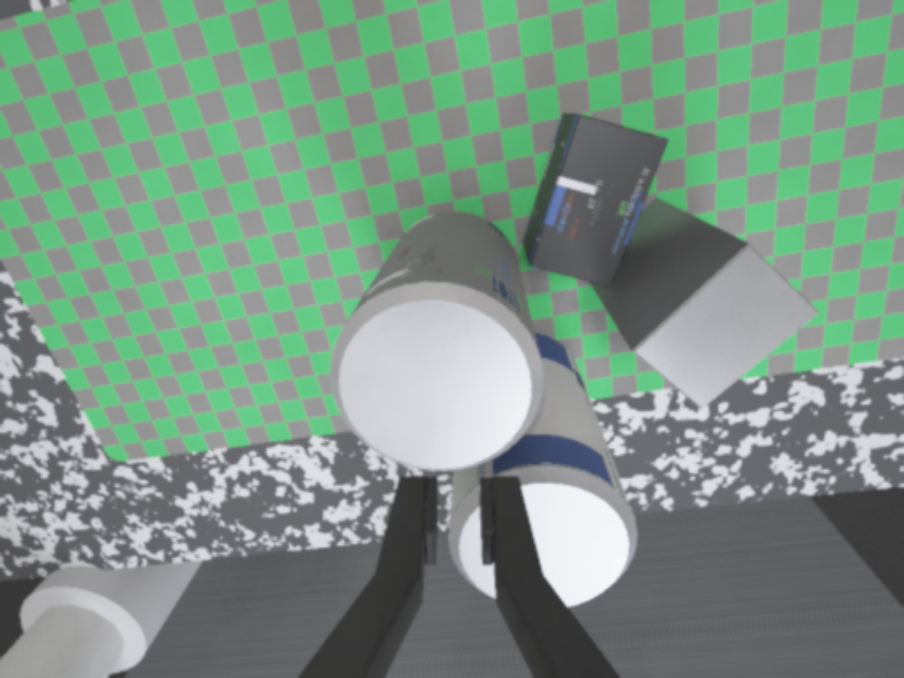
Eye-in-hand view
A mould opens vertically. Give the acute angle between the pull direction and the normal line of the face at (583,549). 0 degrees
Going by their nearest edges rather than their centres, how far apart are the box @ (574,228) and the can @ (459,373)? 0.005 meters
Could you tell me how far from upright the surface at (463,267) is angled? 0 degrees
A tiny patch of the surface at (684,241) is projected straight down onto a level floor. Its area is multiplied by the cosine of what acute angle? 90 degrees
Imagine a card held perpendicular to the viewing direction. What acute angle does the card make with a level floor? 24 degrees
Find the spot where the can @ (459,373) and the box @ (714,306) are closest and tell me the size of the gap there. 0.032 meters
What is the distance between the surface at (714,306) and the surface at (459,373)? 0.087 meters
